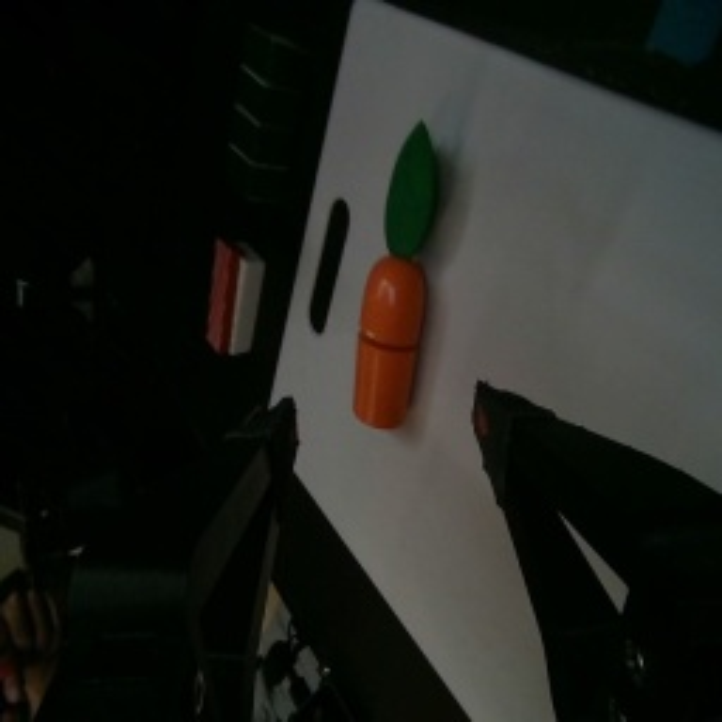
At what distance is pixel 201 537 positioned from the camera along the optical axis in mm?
77

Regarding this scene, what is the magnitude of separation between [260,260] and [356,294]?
12.2cm

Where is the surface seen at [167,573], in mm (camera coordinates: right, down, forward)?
(-31, 26, 71)

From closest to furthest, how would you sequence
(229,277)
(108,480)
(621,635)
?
(621,635), (229,277), (108,480)

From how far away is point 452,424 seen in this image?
0.27 meters

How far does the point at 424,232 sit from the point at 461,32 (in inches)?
3.49

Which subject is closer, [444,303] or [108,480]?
[444,303]

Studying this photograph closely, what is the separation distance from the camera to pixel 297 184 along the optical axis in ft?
1.18

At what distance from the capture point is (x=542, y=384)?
0.757 feet

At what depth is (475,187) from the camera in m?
0.25

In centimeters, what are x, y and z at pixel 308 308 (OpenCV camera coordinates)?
(-4.2, -3.2, 36.2)

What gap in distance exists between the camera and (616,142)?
19.7 centimetres

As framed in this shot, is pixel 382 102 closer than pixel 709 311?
No

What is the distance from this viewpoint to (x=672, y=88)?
0.18m

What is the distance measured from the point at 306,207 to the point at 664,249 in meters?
0.25

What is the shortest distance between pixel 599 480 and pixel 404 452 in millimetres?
220

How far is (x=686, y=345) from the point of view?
18.5cm

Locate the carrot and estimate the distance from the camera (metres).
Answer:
[387,334], 0.258 metres
